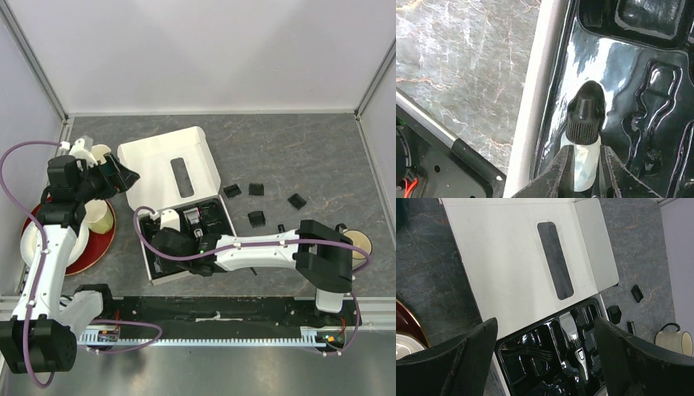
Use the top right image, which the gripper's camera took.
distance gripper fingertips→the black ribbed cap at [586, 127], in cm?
Close to 1.3 centimeters.
